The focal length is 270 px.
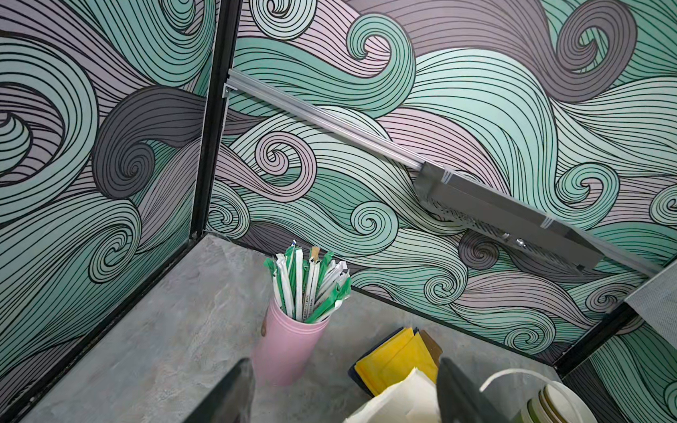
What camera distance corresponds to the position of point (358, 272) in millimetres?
804

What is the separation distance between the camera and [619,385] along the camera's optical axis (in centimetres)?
71.2

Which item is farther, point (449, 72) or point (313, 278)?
point (449, 72)

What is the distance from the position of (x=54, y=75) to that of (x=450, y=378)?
0.44 metres

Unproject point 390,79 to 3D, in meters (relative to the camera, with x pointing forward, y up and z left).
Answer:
(0.586, 0.267, -0.115)

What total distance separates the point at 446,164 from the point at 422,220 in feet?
0.51

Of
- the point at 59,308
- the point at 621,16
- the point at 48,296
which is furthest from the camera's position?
the point at 621,16

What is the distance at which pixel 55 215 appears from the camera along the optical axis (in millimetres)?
359

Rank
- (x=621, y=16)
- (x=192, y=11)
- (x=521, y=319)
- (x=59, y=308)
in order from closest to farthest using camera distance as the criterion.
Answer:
(x=59, y=308)
(x=192, y=11)
(x=621, y=16)
(x=521, y=319)

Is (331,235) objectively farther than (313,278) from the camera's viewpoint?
Yes

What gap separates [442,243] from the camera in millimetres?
746

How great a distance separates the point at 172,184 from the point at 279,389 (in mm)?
451

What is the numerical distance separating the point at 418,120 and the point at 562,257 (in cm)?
40.8

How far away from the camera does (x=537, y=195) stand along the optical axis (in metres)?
0.66

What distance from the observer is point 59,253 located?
1.260ft

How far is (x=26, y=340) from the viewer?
0.38 m

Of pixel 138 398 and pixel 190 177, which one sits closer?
pixel 138 398

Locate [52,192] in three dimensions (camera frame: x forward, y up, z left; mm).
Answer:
(343, 22, 355)

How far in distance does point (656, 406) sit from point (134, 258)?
49.04 inches

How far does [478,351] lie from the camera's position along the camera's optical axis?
2.495 feet

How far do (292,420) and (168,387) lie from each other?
0.20 metres

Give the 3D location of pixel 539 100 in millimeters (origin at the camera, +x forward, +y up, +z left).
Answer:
(573, 223, -434)

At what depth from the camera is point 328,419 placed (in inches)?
18.64
